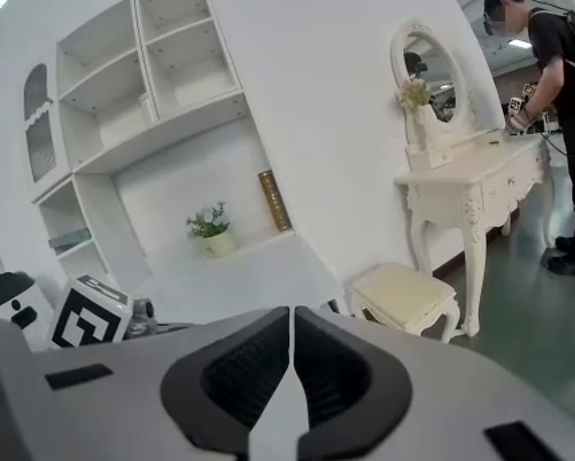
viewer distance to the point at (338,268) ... 97.8 centimeters
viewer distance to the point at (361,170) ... 88.9 centimeters
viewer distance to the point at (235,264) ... 63.4 centimeters
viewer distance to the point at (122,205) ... 77.5 centimeters
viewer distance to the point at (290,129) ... 79.2 centimeters
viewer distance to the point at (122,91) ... 62.8 centimeters
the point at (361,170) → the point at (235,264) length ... 69.1 centimeters
